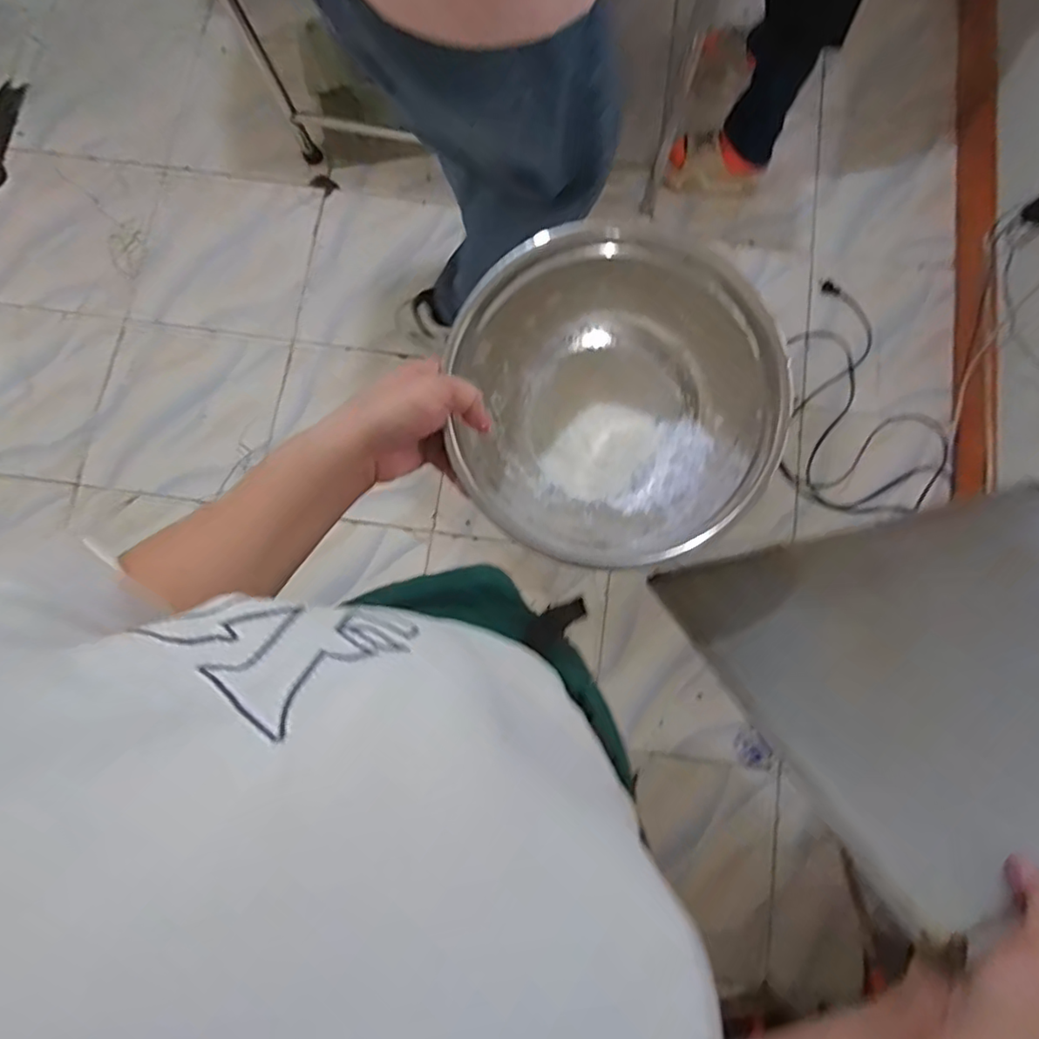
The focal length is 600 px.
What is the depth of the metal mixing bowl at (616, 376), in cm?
46.4
